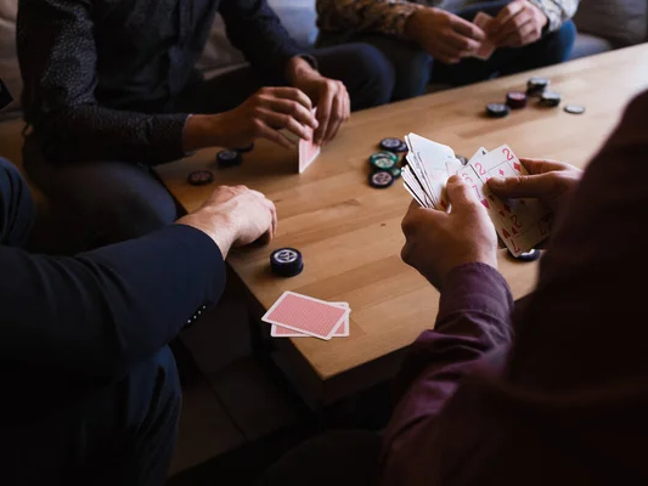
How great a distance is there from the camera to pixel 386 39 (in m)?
2.29

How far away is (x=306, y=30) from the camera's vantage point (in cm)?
271

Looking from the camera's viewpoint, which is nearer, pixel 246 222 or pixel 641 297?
pixel 641 297

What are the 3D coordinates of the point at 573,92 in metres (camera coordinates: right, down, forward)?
(0.72, -0.43, 1.92)

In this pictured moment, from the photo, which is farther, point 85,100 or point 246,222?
point 85,100

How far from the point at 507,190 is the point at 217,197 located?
1.74 feet

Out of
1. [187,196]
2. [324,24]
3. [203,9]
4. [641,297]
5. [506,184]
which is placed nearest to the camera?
[641,297]

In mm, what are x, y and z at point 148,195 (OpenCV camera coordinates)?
(-395, -108, 1507)

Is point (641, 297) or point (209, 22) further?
point (209, 22)

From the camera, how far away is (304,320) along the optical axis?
1.08 meters

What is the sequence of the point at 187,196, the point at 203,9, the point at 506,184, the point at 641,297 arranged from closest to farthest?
the point at 641,297, the point at 506,184, the point at 187,196, the point at 203,9

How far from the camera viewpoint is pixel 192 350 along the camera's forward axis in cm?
191

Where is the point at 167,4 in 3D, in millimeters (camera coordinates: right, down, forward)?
(-403, -614, 1716)

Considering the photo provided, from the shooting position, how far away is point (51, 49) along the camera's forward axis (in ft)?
4.98

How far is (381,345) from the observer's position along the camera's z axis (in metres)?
1.03

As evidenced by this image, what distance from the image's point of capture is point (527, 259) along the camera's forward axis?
121 centimetres

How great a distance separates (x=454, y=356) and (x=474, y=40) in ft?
4.91

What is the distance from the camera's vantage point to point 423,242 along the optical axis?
37.9 inches

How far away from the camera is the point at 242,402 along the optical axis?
1.74 meters

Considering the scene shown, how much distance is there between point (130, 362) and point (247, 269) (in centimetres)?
35

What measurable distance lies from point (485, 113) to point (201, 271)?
108 cm

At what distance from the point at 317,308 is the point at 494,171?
37 centimetres

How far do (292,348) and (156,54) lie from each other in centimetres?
109
